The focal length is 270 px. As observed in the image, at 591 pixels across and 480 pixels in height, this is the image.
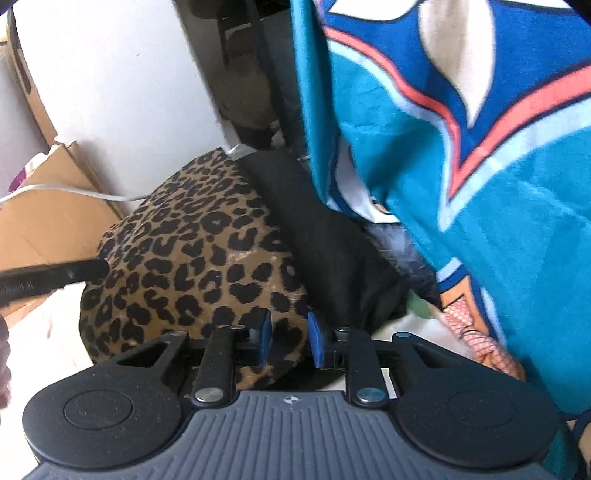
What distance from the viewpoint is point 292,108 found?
47.6 centimetres

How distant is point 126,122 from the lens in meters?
0.297

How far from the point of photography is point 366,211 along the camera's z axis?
0.259m

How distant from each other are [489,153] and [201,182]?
0.285 metres

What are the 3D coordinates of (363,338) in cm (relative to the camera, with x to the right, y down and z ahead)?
(2.4, 3.0, 8.8)

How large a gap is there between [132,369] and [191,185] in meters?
0.273

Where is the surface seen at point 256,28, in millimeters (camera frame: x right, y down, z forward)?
(-63, -377, 353)

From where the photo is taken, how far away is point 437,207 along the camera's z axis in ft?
0.477

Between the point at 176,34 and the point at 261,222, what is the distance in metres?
0.281

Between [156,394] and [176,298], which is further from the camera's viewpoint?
[176,298]

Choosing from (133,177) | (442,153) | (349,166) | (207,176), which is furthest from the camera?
(133,177)

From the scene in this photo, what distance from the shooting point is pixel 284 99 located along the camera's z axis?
45.6cm

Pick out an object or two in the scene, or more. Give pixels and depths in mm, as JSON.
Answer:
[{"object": "hanging teal blanket", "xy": [499, 185], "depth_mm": 87}]

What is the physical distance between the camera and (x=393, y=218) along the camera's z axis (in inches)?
9.68

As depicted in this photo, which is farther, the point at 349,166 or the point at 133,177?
the point at 133,177

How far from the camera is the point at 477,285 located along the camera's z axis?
161 millimetres

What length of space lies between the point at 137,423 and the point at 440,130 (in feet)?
0.522

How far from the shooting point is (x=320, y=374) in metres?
0.175
